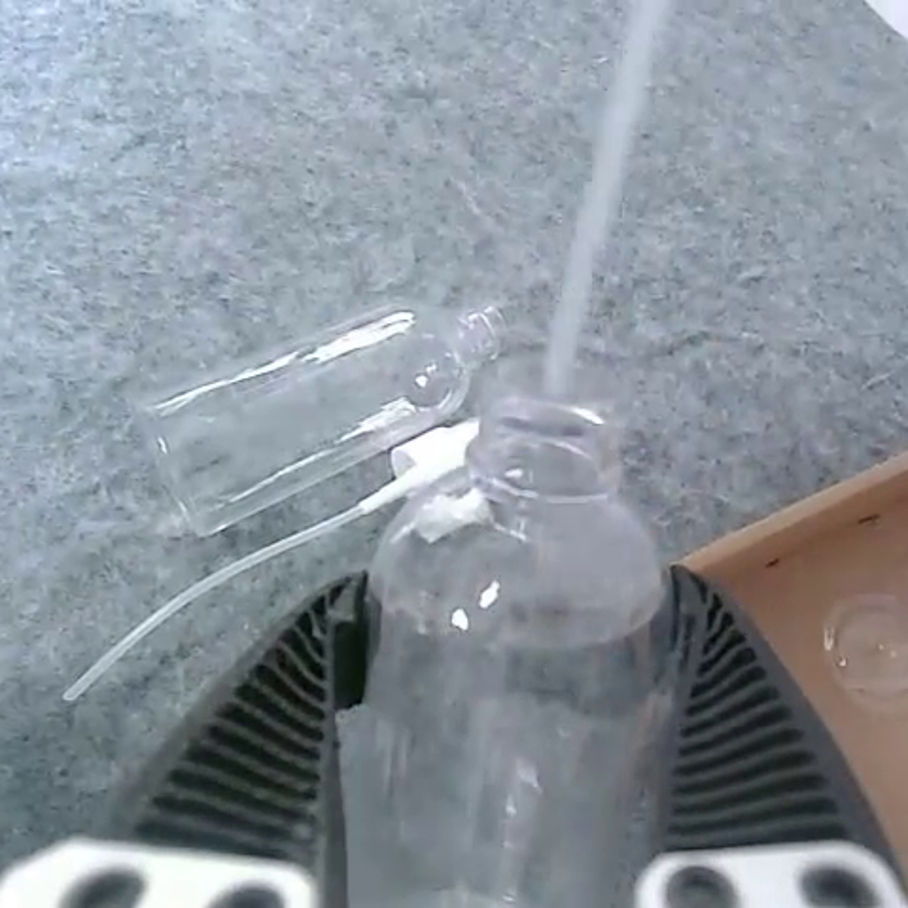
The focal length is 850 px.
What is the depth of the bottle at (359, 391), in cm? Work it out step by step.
Actual span ≈ 12.0 cm
Opposite edges: (161, 473), (502, 333)
Apparent span = √((502 - 161)² + (473 - 333)²) = 369 px
Depth = focal length · actual span / apparent span = 850 · 12.0 / 369 = 27.6 cm
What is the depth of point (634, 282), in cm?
32.6
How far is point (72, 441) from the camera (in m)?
0.265
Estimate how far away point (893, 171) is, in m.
0.375
